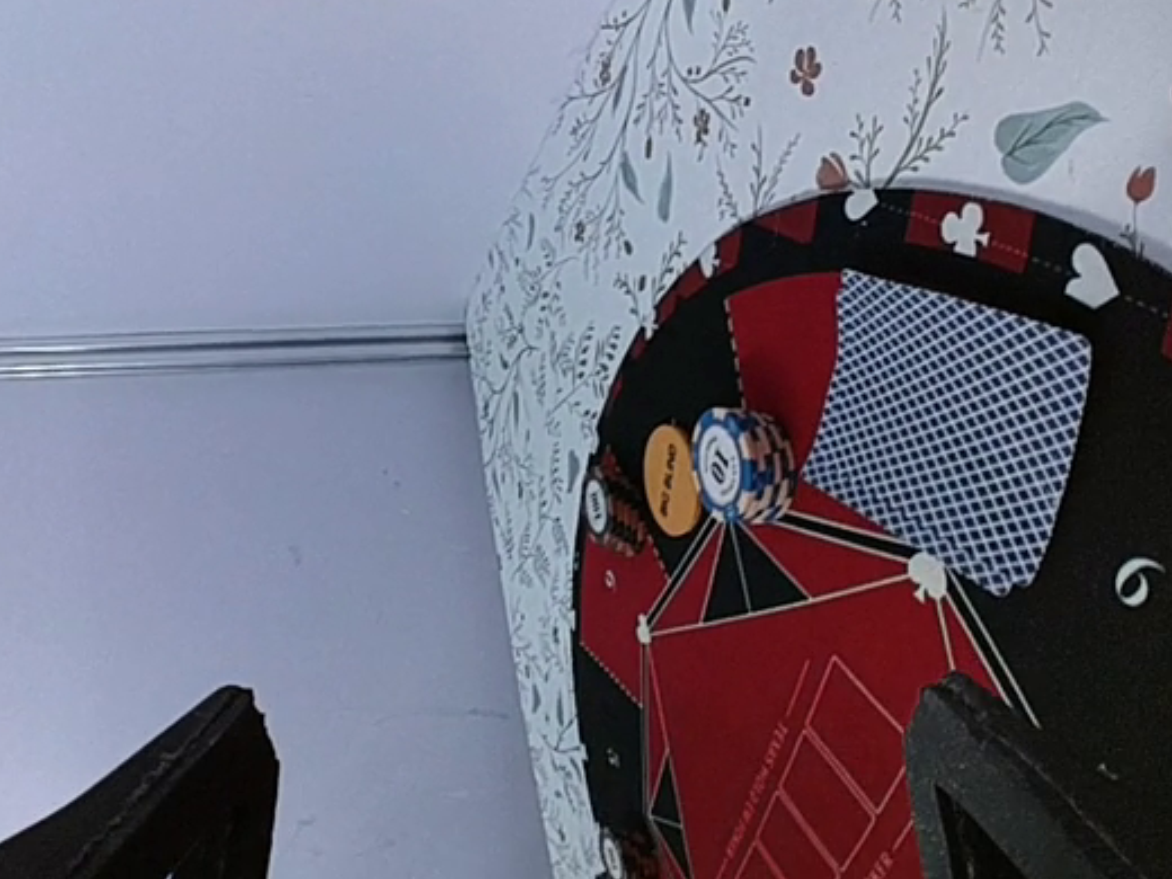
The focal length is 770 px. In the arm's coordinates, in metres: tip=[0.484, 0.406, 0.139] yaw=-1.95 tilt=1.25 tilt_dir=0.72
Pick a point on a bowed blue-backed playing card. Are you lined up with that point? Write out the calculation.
Bowed blue-backed playing card: at (954, 395)
Spot straight below the gripper: (1117, 568)
Gap right in the picture ≈ -0.050 m
Gap up in the picture ≈ 0.037 m
Picture right, in the arm's axes = (cos(yaw), sin(yaw)) = (cos(-1.95), sin(-1.95)) = (-0.370, -0.929)
Picture up, in the arm's axes = (-sin(yaw), cos(yaw)) = (0.929, -0.370)
Move = gap right * picture right + gap up * picture up = -0.050 * (-0.370, -0.929) + 0.037 * (0.929, -0.370) = (0.053, 0.033) m
New position = tip + move = (0.484, 0.406) + (0.053, 0.033) = (0.537, 0.439) m
Length of the move = sqrt(0.053^2 + 0.033^2) = 0.062 m
Lined up (within 0.02 m)? 0.062 >= 0.02, so no
